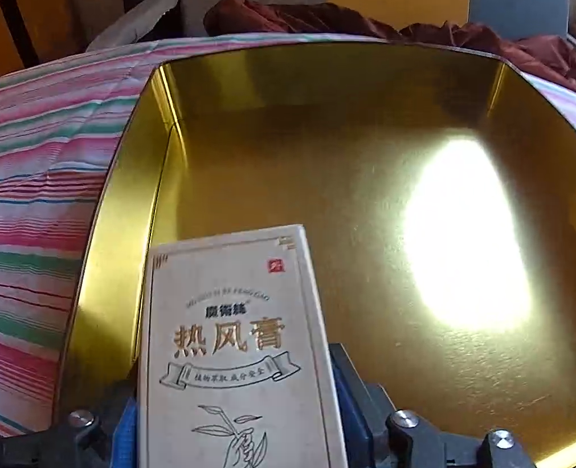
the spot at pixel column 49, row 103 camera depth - 30.6 cm.
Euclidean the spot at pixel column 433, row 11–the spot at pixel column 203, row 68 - 79.8 cm.
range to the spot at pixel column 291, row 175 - 20.5 cm.
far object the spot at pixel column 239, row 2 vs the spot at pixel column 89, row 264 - The spot at pixel column 239, row 2.
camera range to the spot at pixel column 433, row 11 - 70.4 cm.
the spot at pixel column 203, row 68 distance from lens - 21.6 cm.
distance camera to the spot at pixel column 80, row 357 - 9.1 cm.
